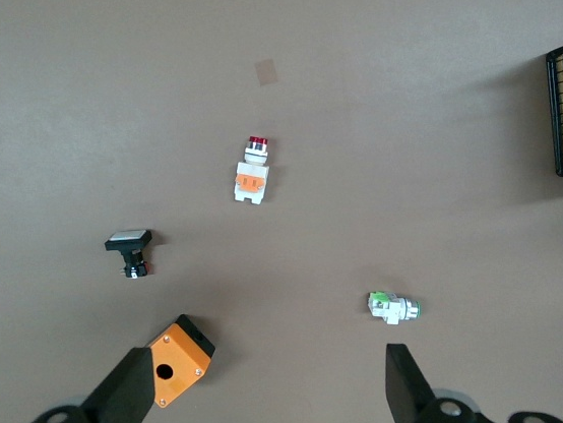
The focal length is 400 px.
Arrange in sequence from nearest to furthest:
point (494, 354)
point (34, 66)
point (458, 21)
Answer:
point (458, 21)
point (34, 66)
point (494, 354)

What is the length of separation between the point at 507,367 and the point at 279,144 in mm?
449

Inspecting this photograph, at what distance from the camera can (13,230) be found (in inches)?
21.78

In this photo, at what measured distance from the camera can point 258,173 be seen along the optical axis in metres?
0.492

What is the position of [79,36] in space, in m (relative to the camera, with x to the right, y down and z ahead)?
(-0.255, -0.222, 0.501)

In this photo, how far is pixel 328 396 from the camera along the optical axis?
0.572 meters

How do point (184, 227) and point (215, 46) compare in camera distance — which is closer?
point (215, 46)

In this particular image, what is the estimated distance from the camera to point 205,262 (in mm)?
546

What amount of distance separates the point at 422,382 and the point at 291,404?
1.686 ft

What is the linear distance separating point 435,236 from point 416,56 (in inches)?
9.19

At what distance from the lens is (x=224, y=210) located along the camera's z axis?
53.1 centimetres

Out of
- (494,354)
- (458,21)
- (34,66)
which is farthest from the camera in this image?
(494,354)

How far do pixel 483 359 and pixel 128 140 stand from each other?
574 millimetres

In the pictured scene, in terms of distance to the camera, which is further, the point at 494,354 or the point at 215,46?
the point at 494,354

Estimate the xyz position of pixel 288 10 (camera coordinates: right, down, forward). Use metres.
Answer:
(0.008, -0.248, 0.480)

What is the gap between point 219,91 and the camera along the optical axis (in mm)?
502

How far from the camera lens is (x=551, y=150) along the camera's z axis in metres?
0.491

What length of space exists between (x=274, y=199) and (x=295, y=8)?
24.0cm

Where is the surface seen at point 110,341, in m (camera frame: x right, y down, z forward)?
(-0.246, 0.186, 0.576)

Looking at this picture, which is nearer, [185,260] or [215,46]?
[215,46]

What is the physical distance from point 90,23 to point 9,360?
1.606ft

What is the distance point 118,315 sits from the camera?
1.863 feet

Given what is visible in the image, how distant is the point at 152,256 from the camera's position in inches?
21.60
